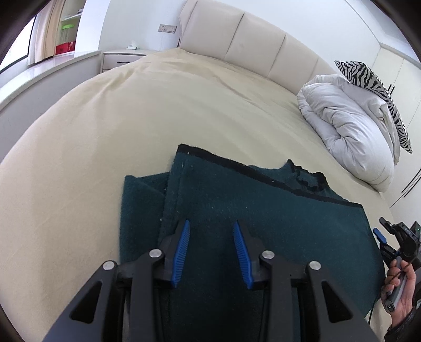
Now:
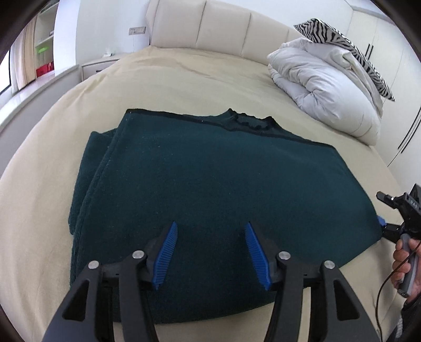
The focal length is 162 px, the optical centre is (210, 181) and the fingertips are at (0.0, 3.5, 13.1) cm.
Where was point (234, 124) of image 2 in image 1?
[296, 184]
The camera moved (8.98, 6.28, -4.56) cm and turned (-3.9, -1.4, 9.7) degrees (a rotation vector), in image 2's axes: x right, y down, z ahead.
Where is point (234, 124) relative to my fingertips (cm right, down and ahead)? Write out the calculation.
In image 1: (296, 184)
Lens distortion: too large to triangulate
Depth ≈ 25.4 cm
Right of the camera ≈ 4.0 cm
Down from the camera ≈ -9.4 cm
Offset = (right, down, depth) - fingertips = (4.0, -9.4, 25.4) - (0.0, 3.5, 13.1) = (4.0, -12.9, 12.3) cm
Between the fingers? no
